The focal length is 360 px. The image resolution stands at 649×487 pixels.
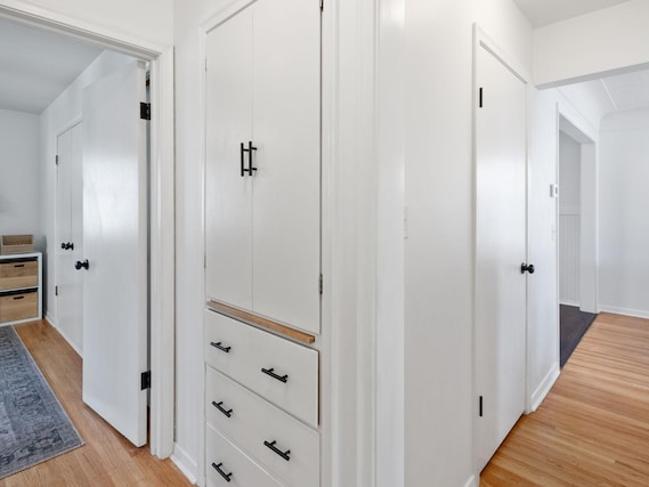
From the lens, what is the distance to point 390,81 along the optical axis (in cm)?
101

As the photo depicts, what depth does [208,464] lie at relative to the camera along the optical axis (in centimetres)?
164

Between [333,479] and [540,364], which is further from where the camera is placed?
[540,364]

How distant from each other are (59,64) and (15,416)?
2718mm

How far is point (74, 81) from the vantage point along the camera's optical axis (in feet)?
11.2

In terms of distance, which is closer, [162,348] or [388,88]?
[388,88]

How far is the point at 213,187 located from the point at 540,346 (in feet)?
7.92

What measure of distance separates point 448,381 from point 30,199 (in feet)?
17.6

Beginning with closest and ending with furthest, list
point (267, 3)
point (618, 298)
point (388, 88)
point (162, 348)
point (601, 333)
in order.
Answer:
point (388, 88) → point (267, 3) → point (162, 348) → point (601, 333) → point (618, 298)

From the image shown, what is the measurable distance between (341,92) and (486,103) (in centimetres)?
102

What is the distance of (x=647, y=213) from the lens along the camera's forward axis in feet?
14.6

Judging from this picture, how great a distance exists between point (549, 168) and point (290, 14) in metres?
2.26

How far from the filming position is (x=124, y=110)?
2.01m

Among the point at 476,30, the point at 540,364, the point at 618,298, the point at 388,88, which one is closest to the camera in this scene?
the point at 388,88

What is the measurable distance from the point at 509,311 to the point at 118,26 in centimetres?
244

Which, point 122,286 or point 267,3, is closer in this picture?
point 267,3

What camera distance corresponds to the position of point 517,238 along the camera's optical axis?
2103 millimetres

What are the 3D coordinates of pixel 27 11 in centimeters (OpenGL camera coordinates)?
(-118, 92, -146)

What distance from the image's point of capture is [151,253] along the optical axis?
1967mm

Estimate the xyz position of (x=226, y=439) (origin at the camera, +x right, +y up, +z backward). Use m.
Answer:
(-0.41, -0.82, -1.52)

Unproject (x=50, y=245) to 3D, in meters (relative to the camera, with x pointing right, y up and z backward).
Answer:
(-3.17, -0.03, -4.25)

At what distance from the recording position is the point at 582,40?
2.14 metres

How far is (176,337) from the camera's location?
1921 mm
